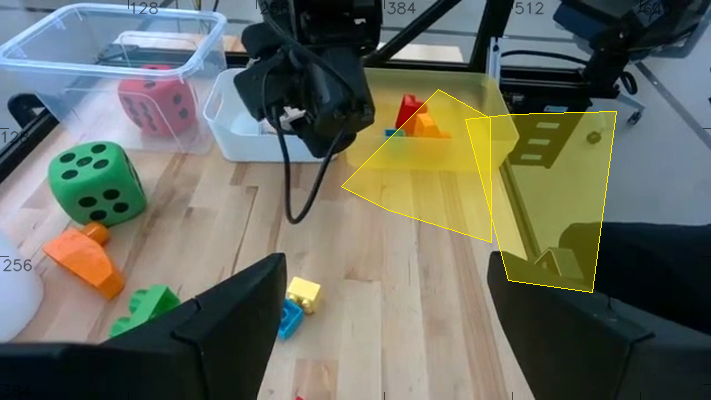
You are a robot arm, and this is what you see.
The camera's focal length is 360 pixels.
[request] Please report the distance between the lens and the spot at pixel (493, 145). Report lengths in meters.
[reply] Approximately 0.509m.
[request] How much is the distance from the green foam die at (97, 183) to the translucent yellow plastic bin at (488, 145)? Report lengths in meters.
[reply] My estimate is 0.500m.
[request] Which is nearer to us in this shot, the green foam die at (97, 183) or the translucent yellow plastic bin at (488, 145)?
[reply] Should be the green foam die.
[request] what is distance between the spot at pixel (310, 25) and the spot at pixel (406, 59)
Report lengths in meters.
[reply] Around 0.463m.
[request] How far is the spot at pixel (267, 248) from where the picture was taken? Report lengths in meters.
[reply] The spot at pixel (267, 248) sits about 0.452m away.
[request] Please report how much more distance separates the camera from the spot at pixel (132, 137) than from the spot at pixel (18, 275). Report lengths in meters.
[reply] Roughly 0.181m farther from the camera.
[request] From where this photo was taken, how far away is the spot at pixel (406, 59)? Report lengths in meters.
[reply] Roughly 0.740m from the viewpoint.
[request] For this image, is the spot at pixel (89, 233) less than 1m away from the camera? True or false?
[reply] true
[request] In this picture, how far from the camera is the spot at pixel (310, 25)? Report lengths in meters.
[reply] Its depth is about 0.321m.
